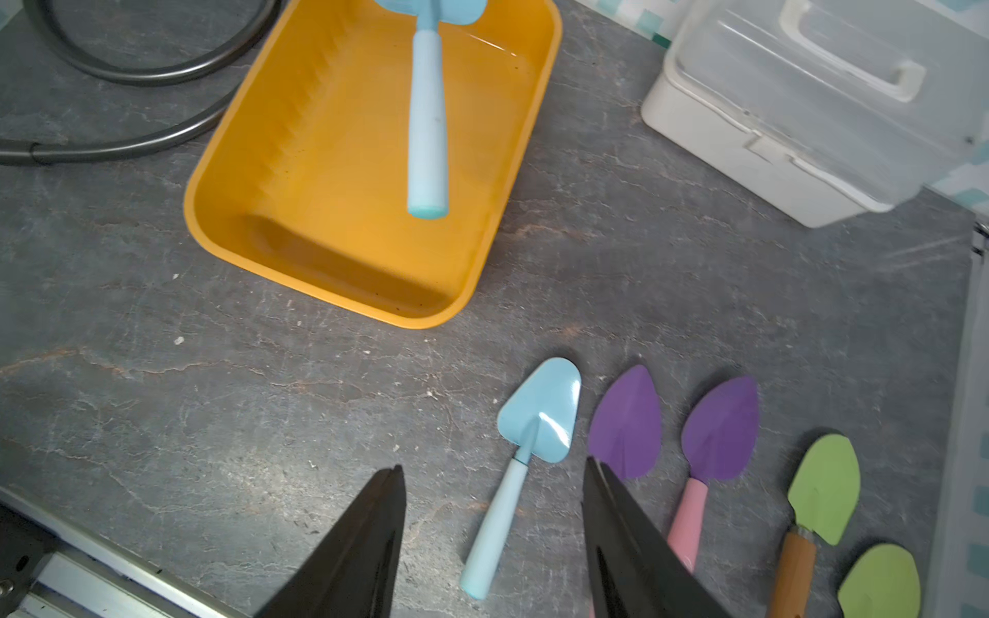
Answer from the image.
In the tool frame, the pale blue shovel at (424, 170) is offset from the fingertips by 1.5 inches left, 2.4 inches up and 5.7 inches forward.
For the fingers to line up with the purple leaf-bladed shovel at (719, 434), the hand should shift 9.2 inches right.
In the pointing direction, the distance still to close between the jaws and the purple leaf-bladed shovel at (719, 434) is 7.7 inches.
